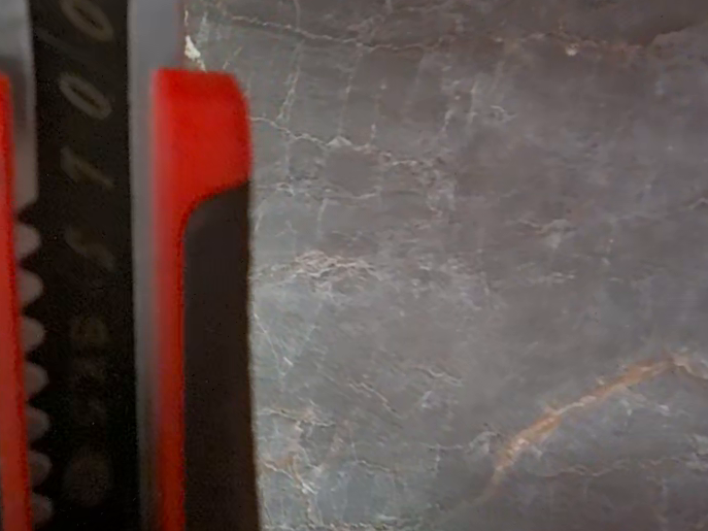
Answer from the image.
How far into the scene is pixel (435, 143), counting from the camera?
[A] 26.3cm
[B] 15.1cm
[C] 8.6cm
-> A
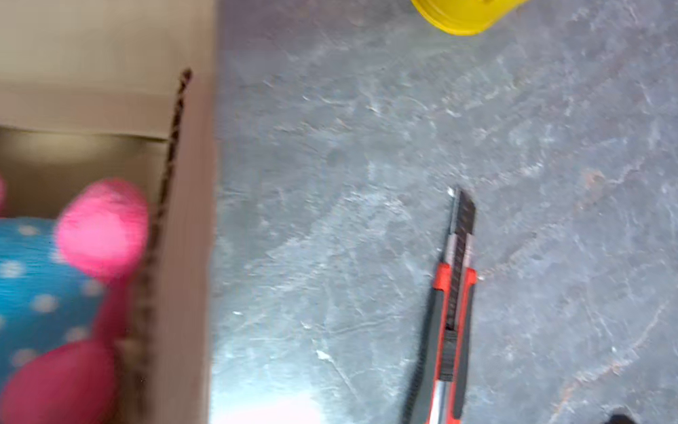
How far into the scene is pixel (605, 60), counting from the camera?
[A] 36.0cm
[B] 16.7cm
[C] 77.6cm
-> A
